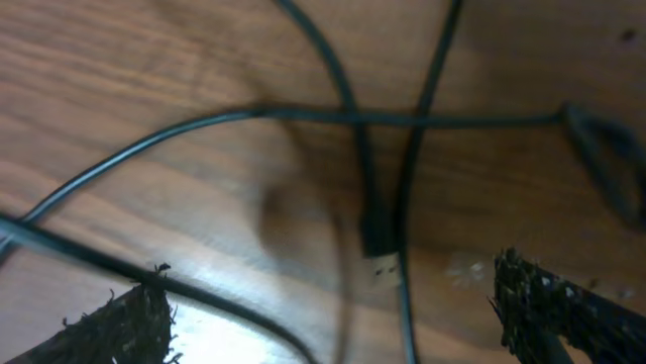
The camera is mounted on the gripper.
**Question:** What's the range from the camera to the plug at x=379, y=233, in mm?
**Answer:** 142 mm

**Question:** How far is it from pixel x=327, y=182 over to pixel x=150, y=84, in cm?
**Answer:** 9.0 cm

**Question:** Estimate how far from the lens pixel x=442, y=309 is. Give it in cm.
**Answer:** 14.1 cm

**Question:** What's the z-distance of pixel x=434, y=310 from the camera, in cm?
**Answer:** 14.1 cm

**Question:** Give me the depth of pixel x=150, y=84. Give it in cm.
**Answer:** 14.5 cm

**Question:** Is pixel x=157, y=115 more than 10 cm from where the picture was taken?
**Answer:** yes

